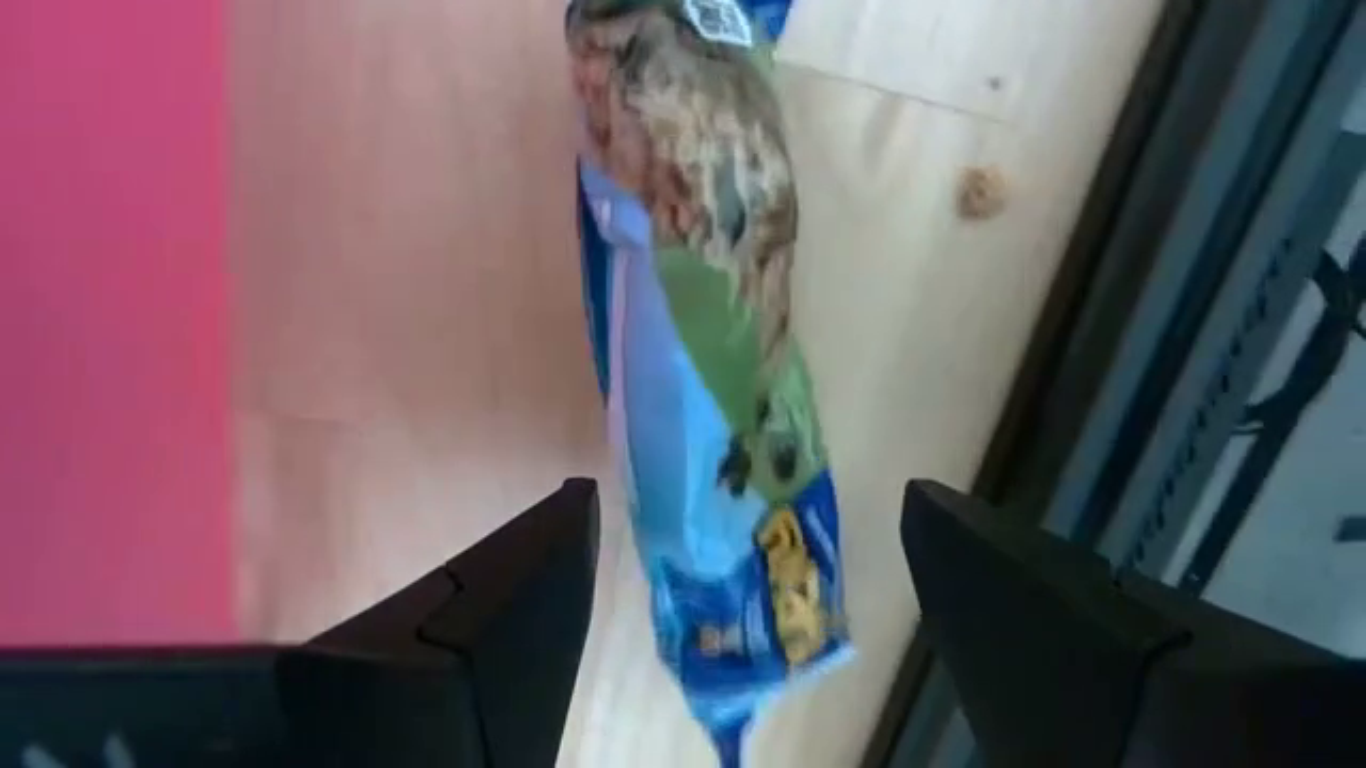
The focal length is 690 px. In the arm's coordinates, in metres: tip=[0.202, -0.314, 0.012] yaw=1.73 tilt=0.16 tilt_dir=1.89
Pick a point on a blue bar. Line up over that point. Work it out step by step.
Blue bar: at (705, 278)
Spot straight below the gripper: (752, 505)
Error right in the image: about -0.010 m
Error up in the image: about 0.038 m
Image right, in the arm's axes = (cos(yaw), sin(yaw)) = (cos(1.73), sin(1.73)) = (-0.159, 0.987)
Image up, in the arm's axes = (-sin(yaw), cos(yaw)) = (-0.987, -0.159)
Move = error right * image right + error up * image up = -0.010 * (-0.159, 0.987) + 0.038 * (-0.987, -0.159) = (-0.036, -0.016) m
Target = tip + move = (0.202, -0.314) + (-0.036, -0.016) = (0.166, -0.330) m
Distance to move = sqrt((-0.036)^2 + (-0.016)^2) = 0.039 m
Already lined up (within 0.02 m)? 0.039 >= 0.02, so no
